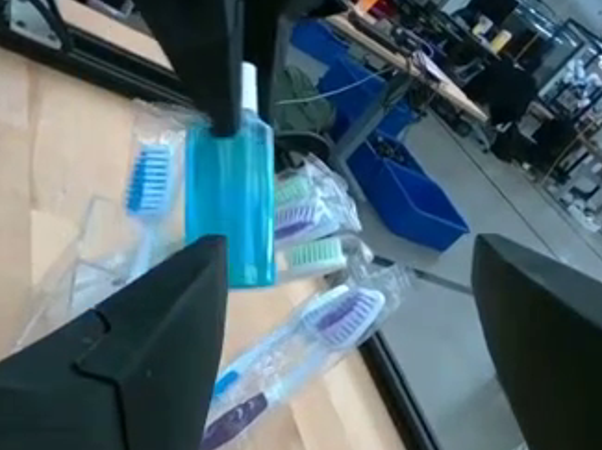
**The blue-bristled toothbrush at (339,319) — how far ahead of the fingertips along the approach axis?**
5.5 inches

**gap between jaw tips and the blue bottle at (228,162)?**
5.2 inches

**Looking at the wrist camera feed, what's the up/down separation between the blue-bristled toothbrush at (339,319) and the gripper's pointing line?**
4.6 inches down

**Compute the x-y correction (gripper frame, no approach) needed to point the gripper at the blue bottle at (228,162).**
1.4 inches left, then 1.2 inches down

